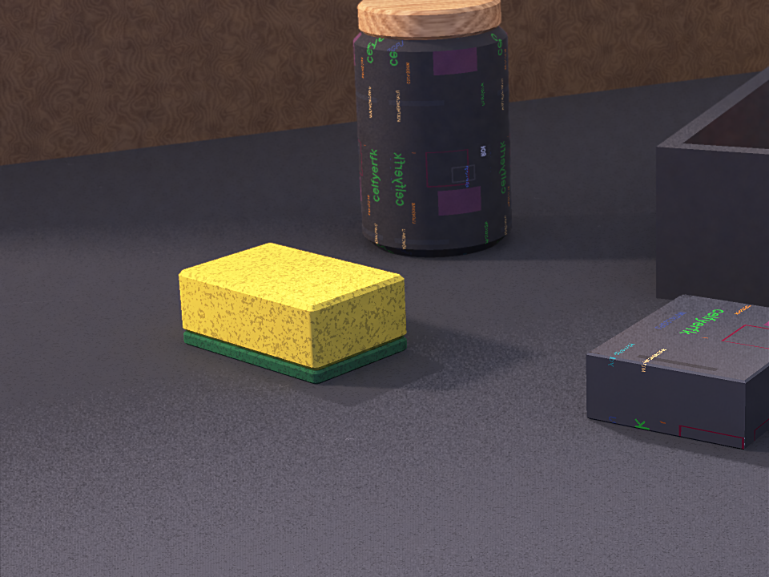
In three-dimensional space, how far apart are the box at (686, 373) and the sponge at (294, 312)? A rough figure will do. 7 inches.
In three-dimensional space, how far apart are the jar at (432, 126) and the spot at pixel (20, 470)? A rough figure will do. 13 inches.
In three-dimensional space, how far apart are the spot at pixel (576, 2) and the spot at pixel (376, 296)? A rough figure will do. 23 inches.
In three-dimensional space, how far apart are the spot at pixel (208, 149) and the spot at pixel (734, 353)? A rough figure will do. 23 inches.
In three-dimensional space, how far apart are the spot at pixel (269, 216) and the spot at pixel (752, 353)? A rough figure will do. 16 inches.
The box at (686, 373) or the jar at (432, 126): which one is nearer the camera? The box.
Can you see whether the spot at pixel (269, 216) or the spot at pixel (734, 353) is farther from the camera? The spot at pixel (269, 216).
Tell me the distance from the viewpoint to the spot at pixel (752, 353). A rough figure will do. 29 inches.
